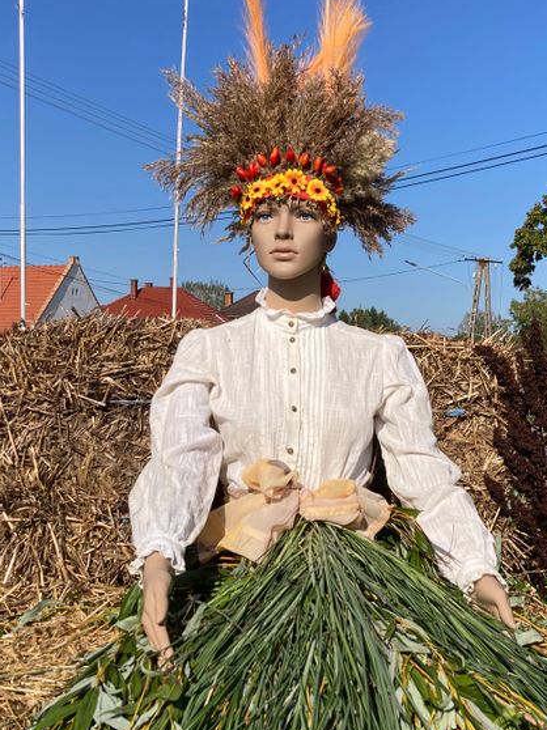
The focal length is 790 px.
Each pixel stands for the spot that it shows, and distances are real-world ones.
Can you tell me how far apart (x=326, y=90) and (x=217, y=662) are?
165cm

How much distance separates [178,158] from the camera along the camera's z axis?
2.56 m

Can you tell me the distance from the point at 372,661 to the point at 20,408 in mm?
1942

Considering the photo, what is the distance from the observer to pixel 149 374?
10.1 ft

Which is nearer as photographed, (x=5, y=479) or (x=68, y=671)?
(x=68, y=671)

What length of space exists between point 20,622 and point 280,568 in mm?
1138

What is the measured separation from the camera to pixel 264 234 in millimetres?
2281

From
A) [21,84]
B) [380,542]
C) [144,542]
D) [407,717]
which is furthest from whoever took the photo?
[21,84]

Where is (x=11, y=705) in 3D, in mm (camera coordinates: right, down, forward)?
(-659, 856, 1931)

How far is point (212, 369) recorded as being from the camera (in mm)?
2186

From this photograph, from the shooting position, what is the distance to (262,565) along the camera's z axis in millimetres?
1806

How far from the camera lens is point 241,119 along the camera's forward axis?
2.37 metres

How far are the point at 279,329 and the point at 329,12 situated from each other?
1023 millimetres

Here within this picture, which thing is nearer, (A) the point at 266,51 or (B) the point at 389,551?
(B) the point at 389,551

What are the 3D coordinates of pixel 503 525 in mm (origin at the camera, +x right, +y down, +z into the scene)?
(916, 640, 3082)

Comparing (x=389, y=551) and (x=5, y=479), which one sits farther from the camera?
(x=5, y=479)

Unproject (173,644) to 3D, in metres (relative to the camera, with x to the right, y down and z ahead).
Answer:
(-0.21, 0.59, 1.63)

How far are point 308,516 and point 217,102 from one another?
1.30m

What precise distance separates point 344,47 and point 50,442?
172 cm

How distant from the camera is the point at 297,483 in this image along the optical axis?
208cm

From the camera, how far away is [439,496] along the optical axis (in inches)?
78.9

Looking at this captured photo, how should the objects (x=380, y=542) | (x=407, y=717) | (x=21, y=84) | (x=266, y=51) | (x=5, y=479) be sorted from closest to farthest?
(x=407, y=717), (x=380, y=542), (x=266, y=51), (x=5, y=479), (x=21, y=84)

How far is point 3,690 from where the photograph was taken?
197 cm
